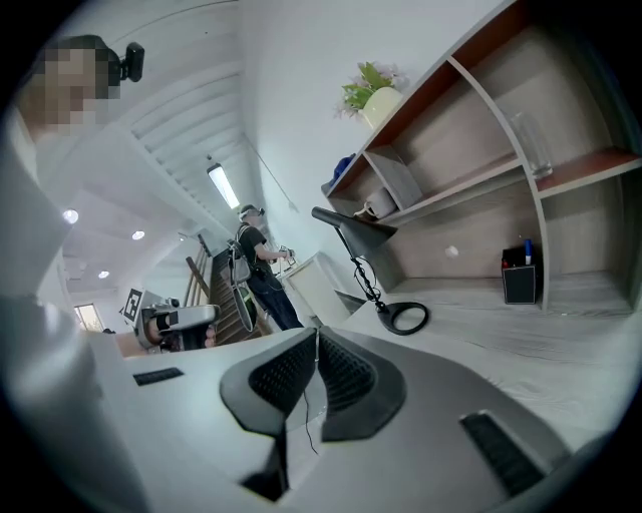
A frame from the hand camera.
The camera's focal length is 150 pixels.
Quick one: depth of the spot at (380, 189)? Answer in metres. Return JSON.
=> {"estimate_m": 0.509}
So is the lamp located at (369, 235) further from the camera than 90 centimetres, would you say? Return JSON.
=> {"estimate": false}
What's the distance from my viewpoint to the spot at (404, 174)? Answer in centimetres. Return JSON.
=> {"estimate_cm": 42.2}
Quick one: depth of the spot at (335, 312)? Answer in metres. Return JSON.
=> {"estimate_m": 1.529}
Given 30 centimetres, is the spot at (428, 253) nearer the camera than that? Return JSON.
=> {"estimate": false}
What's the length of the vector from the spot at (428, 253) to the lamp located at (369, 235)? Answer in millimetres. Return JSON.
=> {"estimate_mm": 350}
